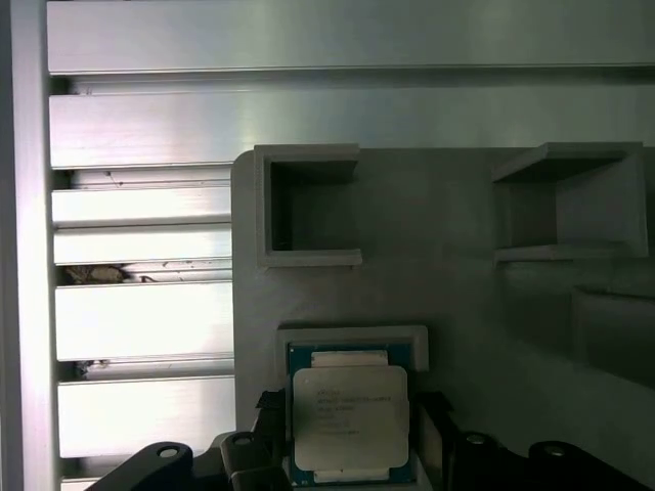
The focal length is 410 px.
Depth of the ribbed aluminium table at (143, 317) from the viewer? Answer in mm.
168 mm

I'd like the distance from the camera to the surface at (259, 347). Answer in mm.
163 mm

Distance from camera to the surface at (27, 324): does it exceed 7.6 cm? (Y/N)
Y

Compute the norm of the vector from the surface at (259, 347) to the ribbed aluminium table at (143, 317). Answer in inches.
2.0 in

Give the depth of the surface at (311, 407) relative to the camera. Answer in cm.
14.3 cm

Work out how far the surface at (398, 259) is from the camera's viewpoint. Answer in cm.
16.6 cm

